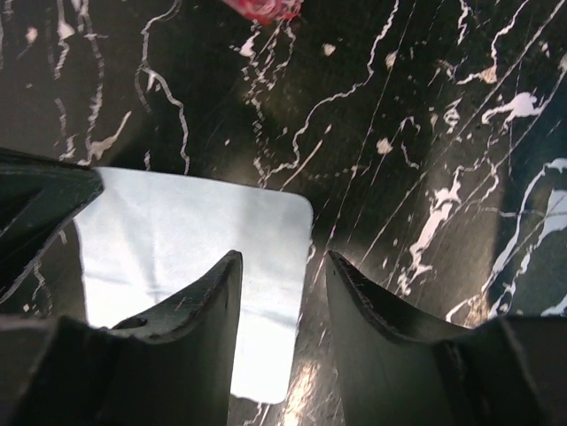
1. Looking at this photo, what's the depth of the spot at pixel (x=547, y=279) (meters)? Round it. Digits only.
0.16
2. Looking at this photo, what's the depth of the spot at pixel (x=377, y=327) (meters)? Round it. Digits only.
0.07
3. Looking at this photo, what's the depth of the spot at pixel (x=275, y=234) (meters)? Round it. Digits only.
0.18
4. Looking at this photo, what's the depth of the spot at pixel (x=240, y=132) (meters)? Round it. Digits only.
0.17
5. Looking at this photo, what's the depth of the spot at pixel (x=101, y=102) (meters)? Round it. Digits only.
0.18
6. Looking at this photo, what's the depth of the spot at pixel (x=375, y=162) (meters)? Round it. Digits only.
0.16
